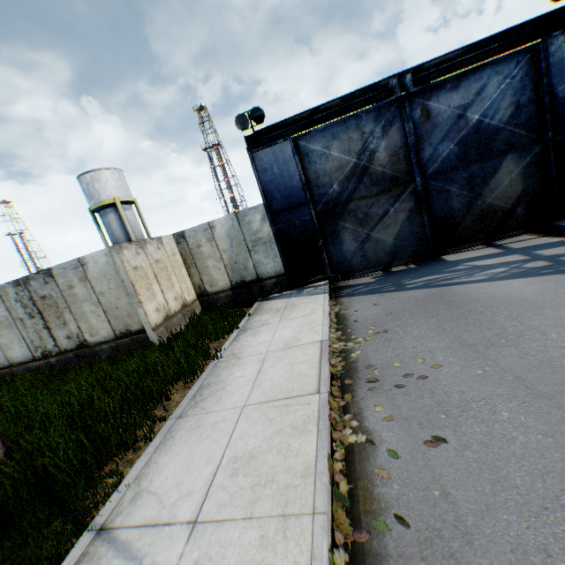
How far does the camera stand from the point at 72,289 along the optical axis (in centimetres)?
934

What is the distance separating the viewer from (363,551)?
2.55 metres

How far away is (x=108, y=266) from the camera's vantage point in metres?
8.90

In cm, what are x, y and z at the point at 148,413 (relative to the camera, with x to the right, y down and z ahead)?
(-270, 265, 571)

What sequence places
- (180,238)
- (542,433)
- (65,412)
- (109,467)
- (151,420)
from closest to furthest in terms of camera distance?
(542,433) → (109,467) → (151,420) → (65,412) → (180,238)

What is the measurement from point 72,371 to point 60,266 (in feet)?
11.6

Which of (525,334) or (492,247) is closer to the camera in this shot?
(525,334)

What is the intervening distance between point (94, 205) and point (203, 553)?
104 feet

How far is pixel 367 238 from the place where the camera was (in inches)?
420

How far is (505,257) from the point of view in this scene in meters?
8.30

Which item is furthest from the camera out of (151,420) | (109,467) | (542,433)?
(151,420)

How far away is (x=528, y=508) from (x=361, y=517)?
146 centimetres

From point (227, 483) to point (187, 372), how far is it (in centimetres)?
349

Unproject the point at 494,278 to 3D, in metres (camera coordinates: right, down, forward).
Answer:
(5.38, -0.10, 7.15)

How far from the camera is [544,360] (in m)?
4.04

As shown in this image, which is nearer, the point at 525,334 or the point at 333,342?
the point at 525,334

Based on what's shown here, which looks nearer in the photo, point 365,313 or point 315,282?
point 365,313

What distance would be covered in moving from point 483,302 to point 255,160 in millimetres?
8524

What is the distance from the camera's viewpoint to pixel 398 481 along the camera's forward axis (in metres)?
3.04

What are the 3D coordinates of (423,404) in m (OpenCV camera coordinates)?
(1.97, 1.71, 3.95)

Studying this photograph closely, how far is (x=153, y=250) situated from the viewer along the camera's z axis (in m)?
10.4

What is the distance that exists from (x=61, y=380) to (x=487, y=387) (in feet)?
35.8

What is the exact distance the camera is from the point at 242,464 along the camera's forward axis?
12.0ft
